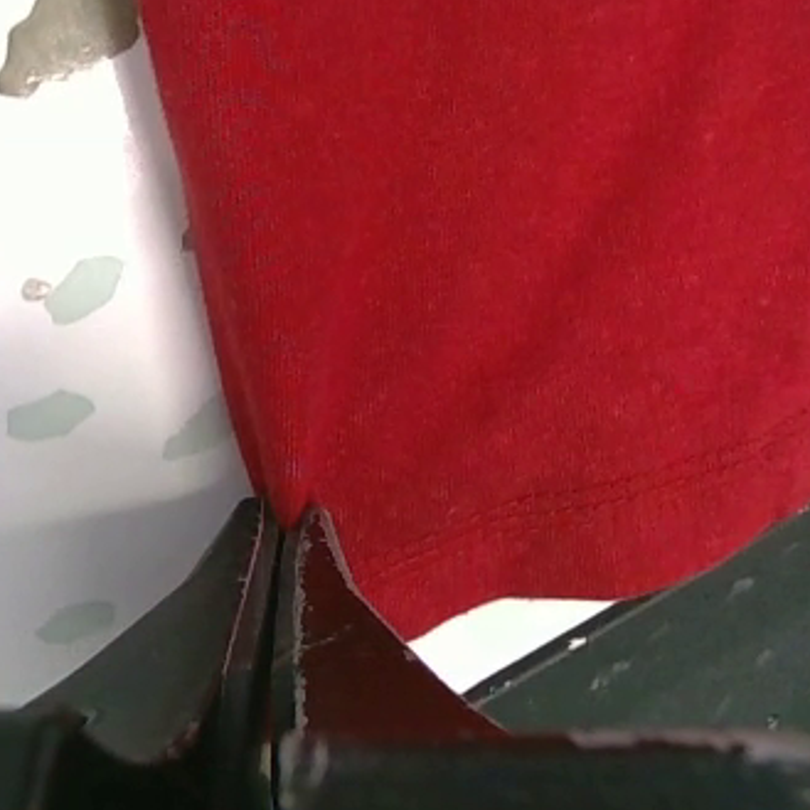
approach-axis distance from the fingertips to the red cloth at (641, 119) ... 4.8 centimetres
the red cloth side relative to gripper (left/right) ... right
